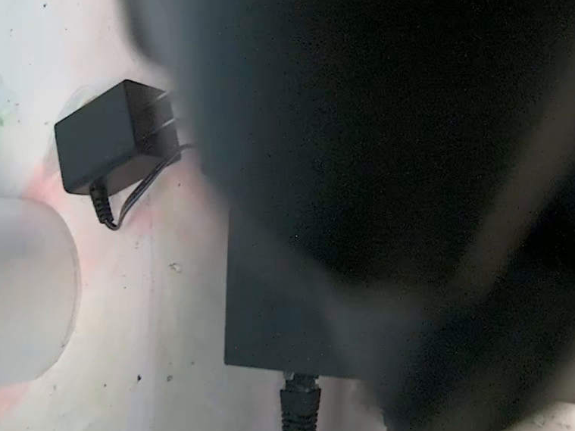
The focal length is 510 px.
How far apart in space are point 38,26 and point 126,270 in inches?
5.94

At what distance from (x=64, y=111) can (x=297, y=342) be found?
19.6 cm

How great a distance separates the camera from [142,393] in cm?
27.0

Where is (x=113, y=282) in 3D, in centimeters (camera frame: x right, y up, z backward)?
(-8.2, -3.0, -28.4)

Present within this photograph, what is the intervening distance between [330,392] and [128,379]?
11.2 cm

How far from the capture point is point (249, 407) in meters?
0.23

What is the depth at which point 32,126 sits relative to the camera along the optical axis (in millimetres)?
326

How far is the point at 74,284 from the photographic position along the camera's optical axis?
30.0 cm

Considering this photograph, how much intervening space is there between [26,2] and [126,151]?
15.1cm

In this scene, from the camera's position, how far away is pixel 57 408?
30.4 centimetres

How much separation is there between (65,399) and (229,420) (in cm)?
10.5

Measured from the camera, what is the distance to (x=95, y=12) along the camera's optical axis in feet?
0.98

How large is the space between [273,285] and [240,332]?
0.85 inches

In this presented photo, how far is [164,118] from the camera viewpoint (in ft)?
0.84

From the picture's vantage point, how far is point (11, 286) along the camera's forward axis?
0.900 feet

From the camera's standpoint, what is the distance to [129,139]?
245 millimetres

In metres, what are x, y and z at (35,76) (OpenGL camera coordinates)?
(-0.138, 0.076, -0.327)

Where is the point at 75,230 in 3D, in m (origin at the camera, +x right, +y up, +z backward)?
(-0.106, -0.006, -0.302)
